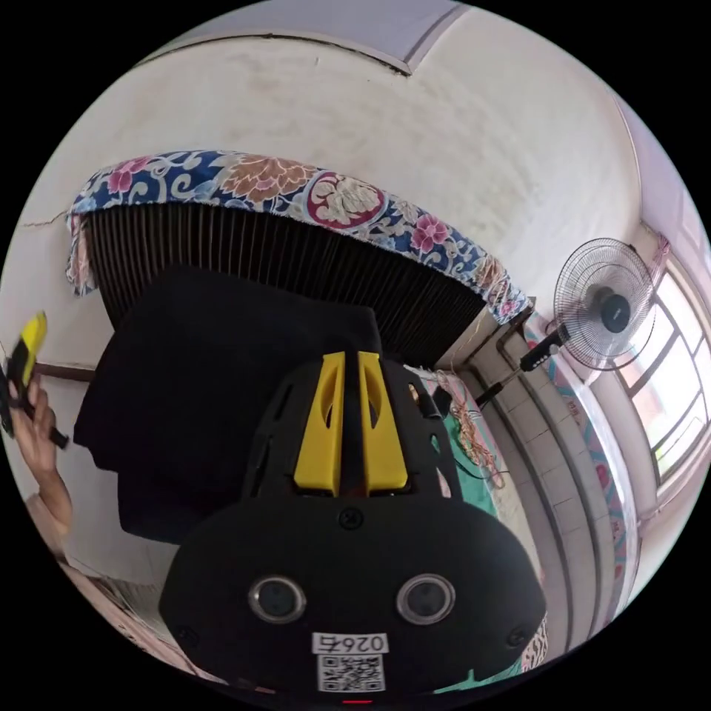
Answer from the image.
What distance is the spot at x=527, y=483 from the camera at?
1: 9.6 inches
2: 43.7 inches
3: 4.5 inches
4: 20.5 inches
2: 43.7 inches
What's the range from the camera to the spot at x=542, y=413?
1: 202.4 inches
2: 20.7 inches
3: 94.7 inches
4: 44.3 inches
4: 44.3 inches
how far the spot at x=527, y=483 from the spot at x=542, y=413
1: 22.0 inches
2: 31.7 inches
1: 22.0 inches
